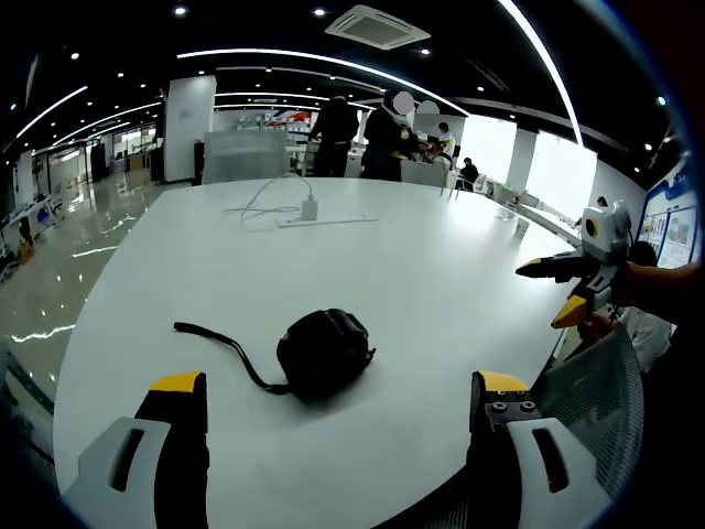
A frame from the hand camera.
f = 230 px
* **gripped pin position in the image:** not visible
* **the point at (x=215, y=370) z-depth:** 8.5 inches
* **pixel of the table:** (x=364, y=265)
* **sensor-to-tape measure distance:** 7.1 inches
